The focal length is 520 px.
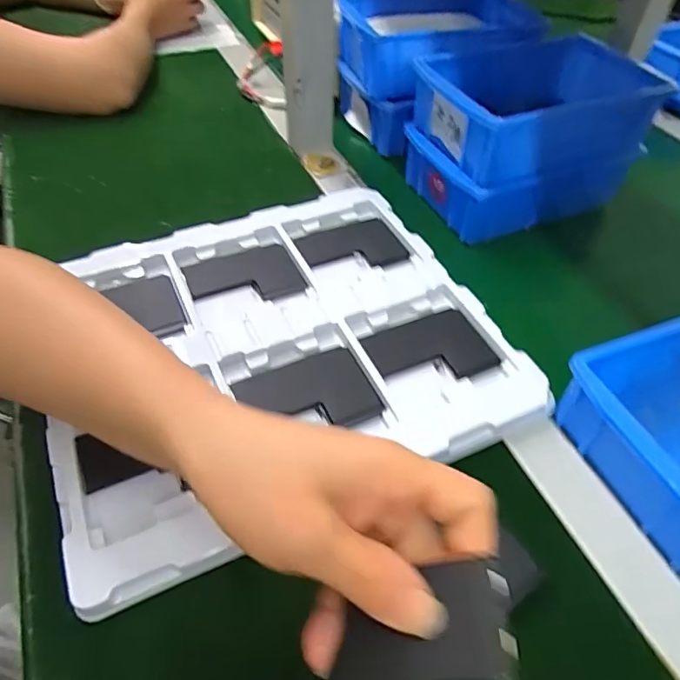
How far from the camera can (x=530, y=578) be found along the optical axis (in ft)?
0.939

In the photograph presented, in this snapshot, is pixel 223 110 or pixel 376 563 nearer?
pixel 376 563

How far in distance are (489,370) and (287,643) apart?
0.725 feet

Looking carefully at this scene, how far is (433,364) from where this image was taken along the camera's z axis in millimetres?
383

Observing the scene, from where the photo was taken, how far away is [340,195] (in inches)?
20.26

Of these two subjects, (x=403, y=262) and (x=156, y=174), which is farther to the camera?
(x=156, y=174)

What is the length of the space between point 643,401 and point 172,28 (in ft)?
2.687

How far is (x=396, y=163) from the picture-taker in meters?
0.579

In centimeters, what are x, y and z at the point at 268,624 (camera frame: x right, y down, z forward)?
(-3.9, 15.4, 28.0)

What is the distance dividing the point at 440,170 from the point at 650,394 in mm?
260

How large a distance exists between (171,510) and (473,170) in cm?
35.8

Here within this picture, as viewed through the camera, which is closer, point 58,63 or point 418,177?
point 418,177

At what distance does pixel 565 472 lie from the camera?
34.3 centimetres

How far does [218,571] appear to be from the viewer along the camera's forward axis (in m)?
0.291

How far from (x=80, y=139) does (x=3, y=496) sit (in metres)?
0.761

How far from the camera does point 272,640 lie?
0.277m

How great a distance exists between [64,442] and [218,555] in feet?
0.400

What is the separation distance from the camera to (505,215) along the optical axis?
1.555 ft

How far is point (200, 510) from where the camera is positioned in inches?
11.69

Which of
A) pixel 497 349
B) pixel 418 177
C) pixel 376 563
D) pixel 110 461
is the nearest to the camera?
pixel 376 563

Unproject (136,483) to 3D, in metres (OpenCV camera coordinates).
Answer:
(-0.124, 0.087, 0.314)

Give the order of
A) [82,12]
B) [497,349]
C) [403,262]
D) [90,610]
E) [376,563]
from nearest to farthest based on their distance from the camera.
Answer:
[376,563]
[90,610]
[497,349]
[403,262]
[82,12]

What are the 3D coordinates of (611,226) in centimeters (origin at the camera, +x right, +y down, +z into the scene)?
(31.1, -13.0, 59.1)
